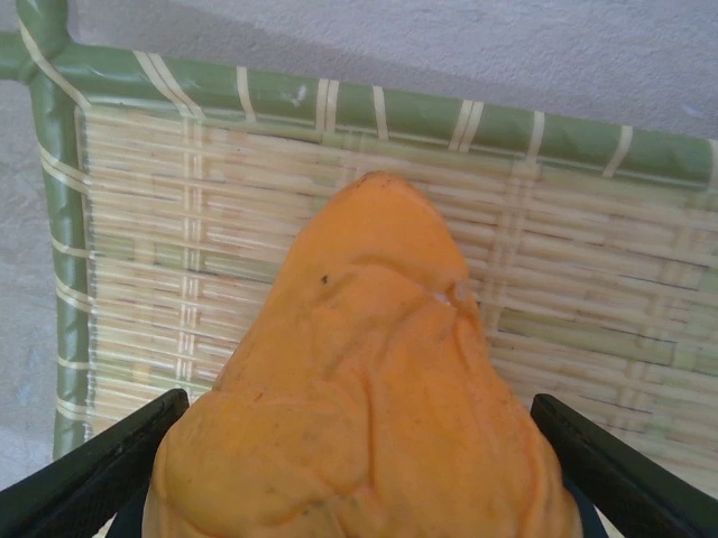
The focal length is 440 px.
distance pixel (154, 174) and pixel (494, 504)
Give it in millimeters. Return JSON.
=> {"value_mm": 95}
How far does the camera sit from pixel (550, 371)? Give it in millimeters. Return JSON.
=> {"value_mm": 103}
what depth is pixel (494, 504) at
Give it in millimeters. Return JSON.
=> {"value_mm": 65}
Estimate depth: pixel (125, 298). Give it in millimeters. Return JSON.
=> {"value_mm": 112}
